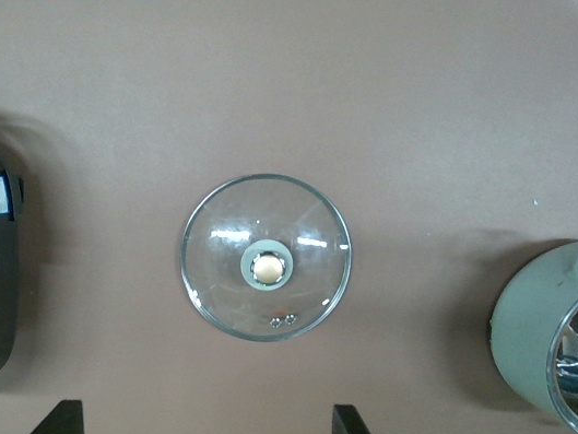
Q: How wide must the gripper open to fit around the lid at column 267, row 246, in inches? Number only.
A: 9.4
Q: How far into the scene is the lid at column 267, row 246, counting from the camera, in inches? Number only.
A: 22.1
